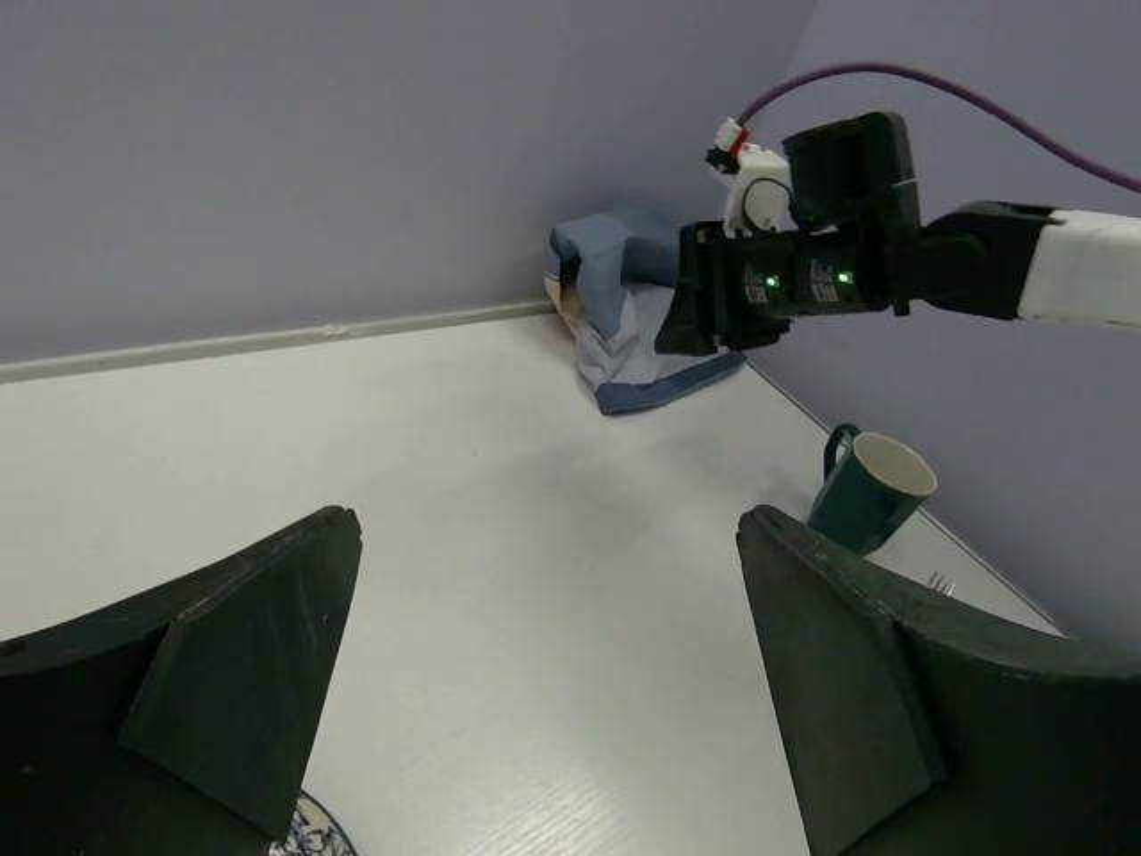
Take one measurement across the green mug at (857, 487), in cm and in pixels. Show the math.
Actual size ≈ 8.4 cm
Opposite edges: (825, 471), (909, 513)
Size in pixels = √((909 − 825)² + (513 − 471)²) = 94 px
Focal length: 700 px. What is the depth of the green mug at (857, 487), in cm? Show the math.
Distance from the camera = focal length × actual size / size in pixels = 700 × 8.4 / 94 = 62.6 cm
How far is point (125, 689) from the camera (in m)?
0.074
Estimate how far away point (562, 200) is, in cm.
80.7
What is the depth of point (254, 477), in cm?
54.0
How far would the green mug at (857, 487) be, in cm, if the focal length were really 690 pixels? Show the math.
Distance from the camera = focal length × actual size / size in pixels = 690 × 8.4 / 94 = 61.7 cm
